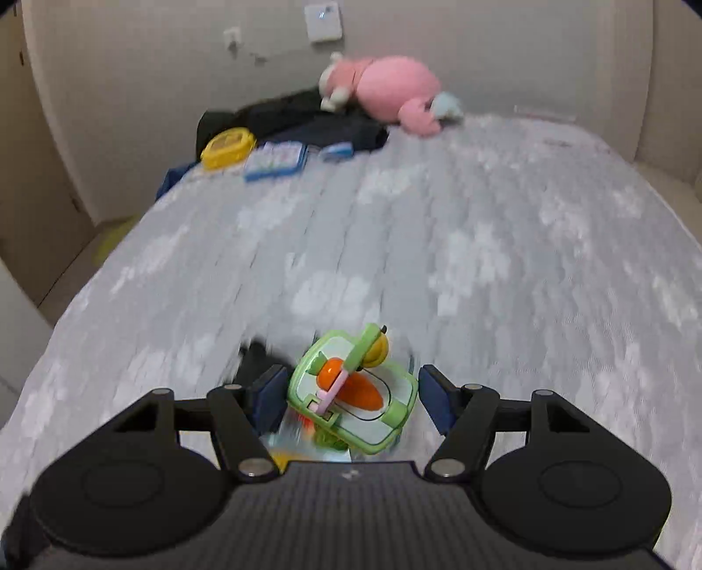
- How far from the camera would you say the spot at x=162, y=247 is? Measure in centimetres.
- 60.3 cm
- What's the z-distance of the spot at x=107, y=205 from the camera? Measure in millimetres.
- 1740 mm
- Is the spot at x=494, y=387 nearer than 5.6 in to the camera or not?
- no
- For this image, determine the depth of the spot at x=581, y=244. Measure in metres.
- 0.476 m
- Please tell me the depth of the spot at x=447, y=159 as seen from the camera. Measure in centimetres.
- 73.2 cm
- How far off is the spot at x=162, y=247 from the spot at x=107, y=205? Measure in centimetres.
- 179.5 cm
